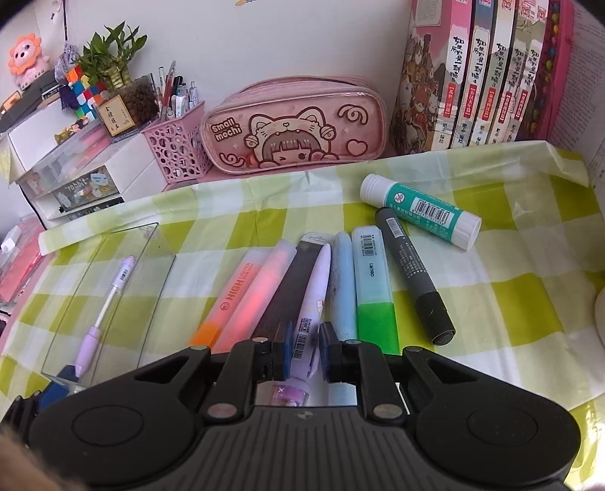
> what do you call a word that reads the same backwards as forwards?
a palindrome
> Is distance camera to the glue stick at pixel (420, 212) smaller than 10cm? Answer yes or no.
No.
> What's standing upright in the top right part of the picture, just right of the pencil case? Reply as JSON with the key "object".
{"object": "row of books"}
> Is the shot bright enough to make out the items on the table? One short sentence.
Yes, the scene is well lit and the items on the table are easy to make out.
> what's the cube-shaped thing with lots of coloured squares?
a Rubik's-style puzzle cube
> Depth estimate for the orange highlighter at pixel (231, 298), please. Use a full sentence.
The image puts the orange highlighter at pixel (231, 298) at a depth of 20.0cm.
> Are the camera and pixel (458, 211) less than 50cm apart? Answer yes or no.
Yes.
